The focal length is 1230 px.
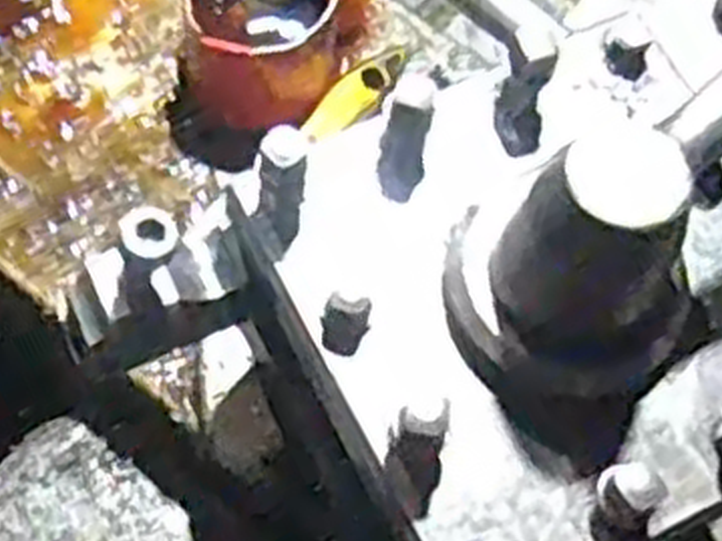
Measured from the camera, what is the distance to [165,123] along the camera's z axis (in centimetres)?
52.9

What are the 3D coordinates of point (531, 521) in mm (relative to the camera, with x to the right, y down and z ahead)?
(43, 63, 315)

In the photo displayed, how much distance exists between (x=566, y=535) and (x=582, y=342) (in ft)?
0.159

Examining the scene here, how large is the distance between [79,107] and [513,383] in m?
0.284

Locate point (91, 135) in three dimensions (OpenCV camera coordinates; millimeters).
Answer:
(-116, -58, 526)

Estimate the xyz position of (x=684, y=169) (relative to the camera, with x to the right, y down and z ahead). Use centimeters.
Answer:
(7.2, -2.3, 28.0)

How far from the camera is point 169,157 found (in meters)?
0.523

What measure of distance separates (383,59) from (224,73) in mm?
70

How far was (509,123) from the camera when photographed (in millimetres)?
357

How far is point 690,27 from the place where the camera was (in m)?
0.498

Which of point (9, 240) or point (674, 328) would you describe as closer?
point (674, 328)

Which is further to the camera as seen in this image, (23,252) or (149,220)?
(23,252)

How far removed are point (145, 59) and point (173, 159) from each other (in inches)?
2.02

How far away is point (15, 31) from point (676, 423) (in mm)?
353

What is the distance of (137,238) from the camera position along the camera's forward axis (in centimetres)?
32.6

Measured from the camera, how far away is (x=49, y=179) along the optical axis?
1.696ft

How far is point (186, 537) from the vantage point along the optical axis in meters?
0.507

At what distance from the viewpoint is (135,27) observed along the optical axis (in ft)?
1.791

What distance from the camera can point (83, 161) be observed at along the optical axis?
0.521 m

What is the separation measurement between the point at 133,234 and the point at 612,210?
126 mm
